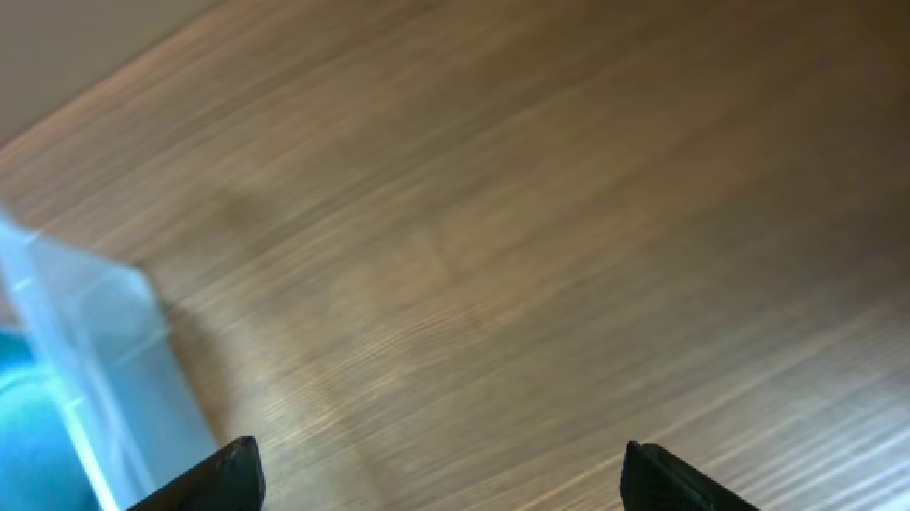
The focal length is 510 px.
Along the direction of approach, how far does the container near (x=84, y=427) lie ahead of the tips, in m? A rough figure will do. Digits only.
0.14

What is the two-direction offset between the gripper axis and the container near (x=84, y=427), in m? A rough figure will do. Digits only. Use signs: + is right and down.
[-0.21, 0.12]

